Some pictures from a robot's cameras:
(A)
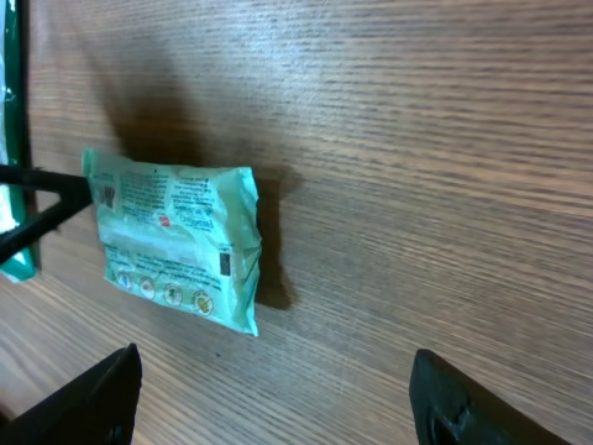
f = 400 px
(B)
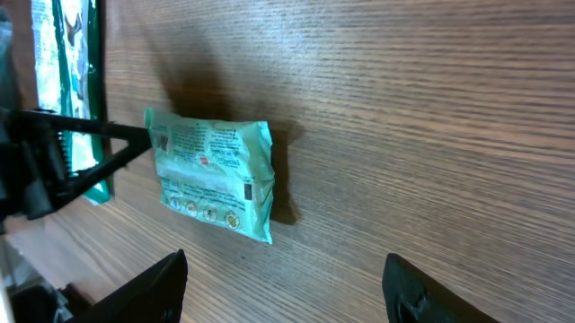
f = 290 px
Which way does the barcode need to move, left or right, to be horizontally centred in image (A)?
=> right
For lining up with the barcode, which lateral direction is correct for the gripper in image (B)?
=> left
